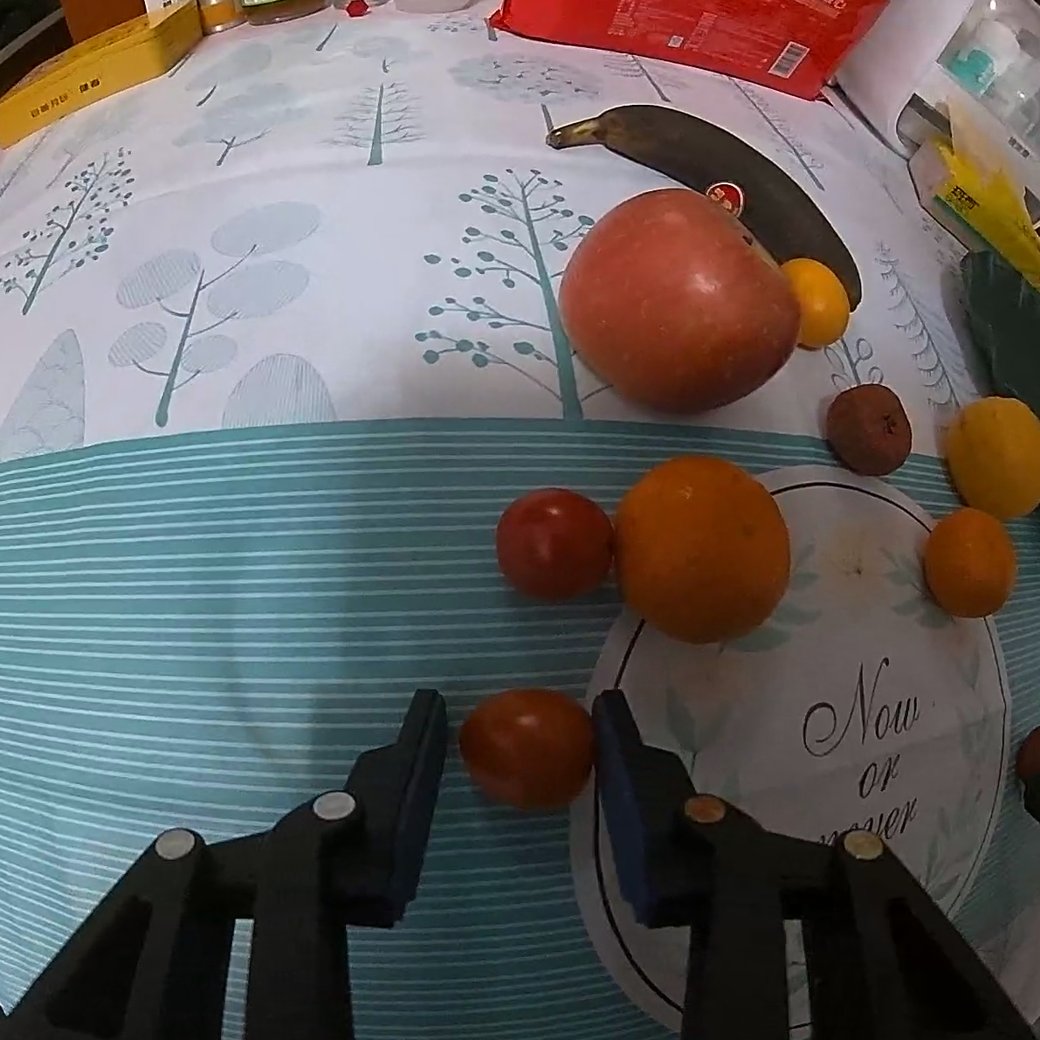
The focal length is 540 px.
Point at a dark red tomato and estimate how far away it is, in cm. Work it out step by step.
Position in the image: (554, 541)
Opposite edges: (496, 544), (612, 544)
Span in the image = 612 − 496 = 116 px
Physical span ≈ 2.6 cm
Distance = focal length × physical span ÷ span in the image = 540 × 2.6 ÷ 116 = 12.1 cm
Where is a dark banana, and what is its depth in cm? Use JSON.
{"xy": [676, 143], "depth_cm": 17.0}
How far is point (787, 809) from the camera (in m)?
0.13
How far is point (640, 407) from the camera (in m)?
0.15
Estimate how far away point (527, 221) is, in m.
0.17
